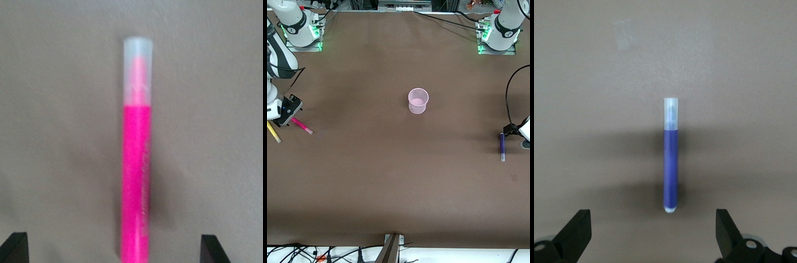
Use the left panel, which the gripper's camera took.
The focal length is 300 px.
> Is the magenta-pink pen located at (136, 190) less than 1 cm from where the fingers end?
no
